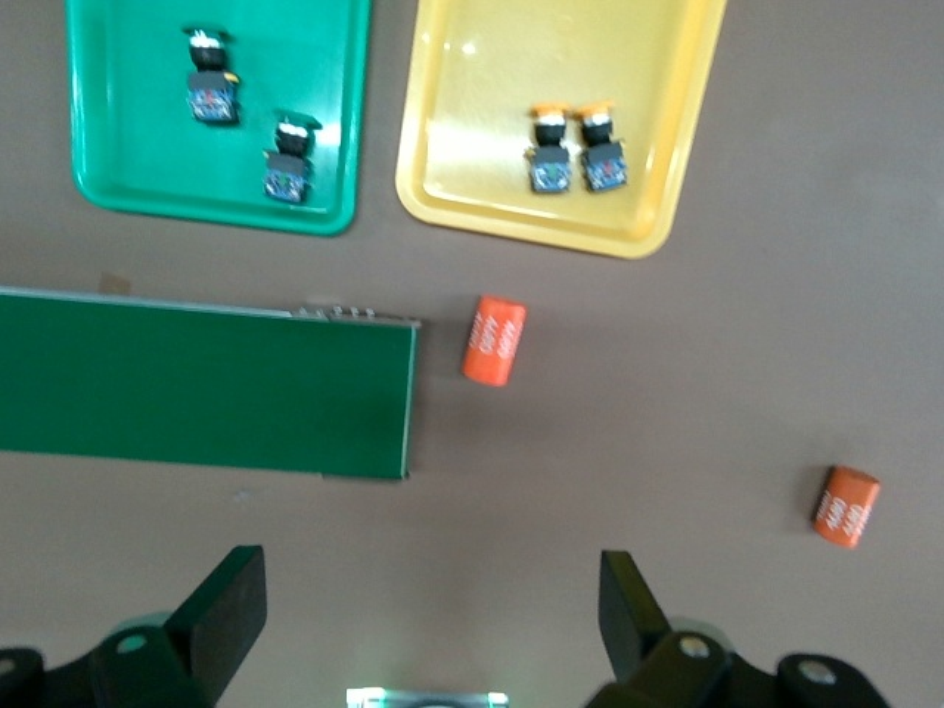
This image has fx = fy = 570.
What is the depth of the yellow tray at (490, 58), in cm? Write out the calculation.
True span ≈ 26.7 cm
Opposite edges: (407, 90), (693, 131)
Span in pixels = √((693 - 407)² + (131 - 90)²) = 289 px
Depth = focal length × true span / span in pixels = 570 × 26.7 / 289 = 52.7 cm
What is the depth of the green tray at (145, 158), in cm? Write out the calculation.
True span ≈ 25.4 cm
Opposite edges: (71, 118), (360, 118)
Span in pixels = 360 - 71 = 289 px
Depth = focal length × true span / span in pixels = 570 × 25.4 / 289 = 50.1 cm
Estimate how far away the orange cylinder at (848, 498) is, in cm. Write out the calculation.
True span ≈ 8.6 cm
Opposite edges: (832, 542), (859, 470)
Span in pixels = √((859 - 832)² + (542 - 470)²) = 77 px
Depth = focal length × true span / span in pixels = 570 × 8.6 / 77 = 63.7 cm
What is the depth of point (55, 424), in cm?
51.8
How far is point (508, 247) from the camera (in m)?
0.574
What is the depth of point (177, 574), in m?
0.642
